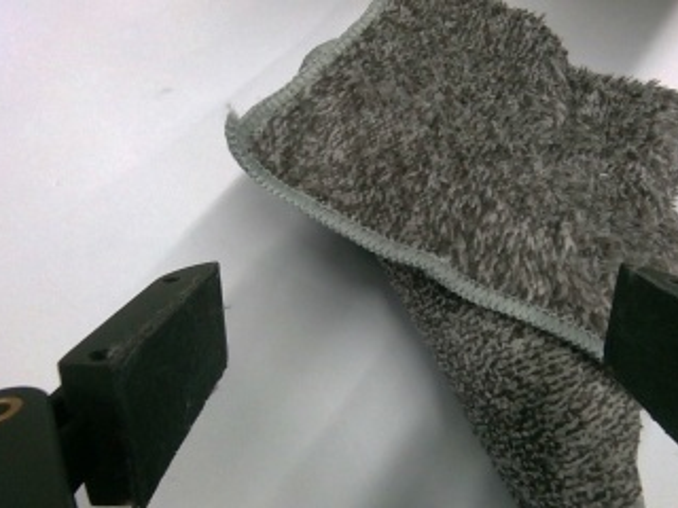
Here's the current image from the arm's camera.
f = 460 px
Q1. Check whether the distance from the camera to the point at (640, 200) is below 5.4 cm.
A1. Nope.

Q2. Next, the distance between the point at (628, 178) and the point at (51, 64). Round it. Use a full sentence.
A2. In the real scene, the point at (628, 178) and the point at (51, 64) are separated by 23 cm, point to point.

Q3. What depth does the camera see the point at (51, 64) at? Round it. Use a full sentence.
A3. Along the camera's viewing axis, the point at (51, 64) is 21 cm out.

Q4. How far off is the point at (58, 415) from whoever took this picture? Round it. Use a full sentence.
A4. Measured from the camera, the point at (58, 415) is 7 cm away.

Q5. Say the depth of the point at (628, 178). Round it. Use a full sentence.
A5. The camera is separated from the point at (628, 178) by 14 cm.

